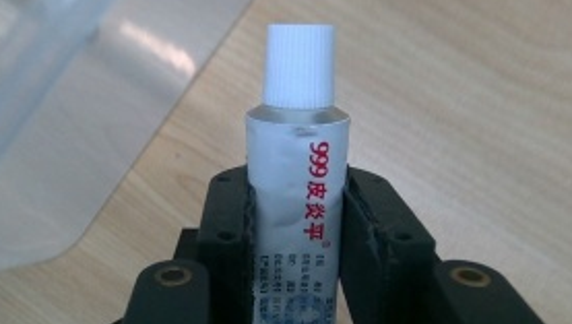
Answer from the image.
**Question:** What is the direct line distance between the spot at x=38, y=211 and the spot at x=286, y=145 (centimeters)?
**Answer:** Around 13.5cm.

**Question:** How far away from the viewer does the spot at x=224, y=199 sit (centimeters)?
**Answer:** Around 9.0cm.

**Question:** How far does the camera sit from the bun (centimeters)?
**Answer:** I don't see the bun anywhere in the frame.

